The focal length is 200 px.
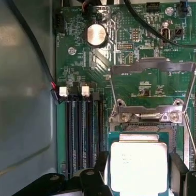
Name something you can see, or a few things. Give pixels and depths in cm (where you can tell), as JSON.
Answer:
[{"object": "raised load plate", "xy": [154, 66], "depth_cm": 13.7}, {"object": "open motherboard socket", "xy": [139, 128]}]

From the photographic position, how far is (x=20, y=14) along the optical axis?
0.486 feet

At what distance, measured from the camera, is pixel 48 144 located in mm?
196

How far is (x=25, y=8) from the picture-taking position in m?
0.16

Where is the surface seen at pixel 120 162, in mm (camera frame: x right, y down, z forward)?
(16, 45, 140)

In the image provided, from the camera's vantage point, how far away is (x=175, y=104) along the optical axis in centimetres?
18.6

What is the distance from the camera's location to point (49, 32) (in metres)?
0.20

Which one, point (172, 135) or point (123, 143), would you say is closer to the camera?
point (123, 143)

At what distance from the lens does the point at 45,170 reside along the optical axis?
189 mm

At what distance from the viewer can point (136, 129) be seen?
0.19m

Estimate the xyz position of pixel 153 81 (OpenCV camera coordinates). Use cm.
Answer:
(5.3, -1.6, 19.2)

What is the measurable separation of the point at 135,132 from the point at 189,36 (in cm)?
10.8

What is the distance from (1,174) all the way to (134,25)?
0.536 feet

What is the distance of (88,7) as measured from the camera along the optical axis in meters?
0.19

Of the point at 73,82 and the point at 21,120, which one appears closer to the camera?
the point at 21,120

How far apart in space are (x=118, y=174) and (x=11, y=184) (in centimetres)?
7.1

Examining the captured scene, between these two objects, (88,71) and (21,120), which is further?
(88,71)
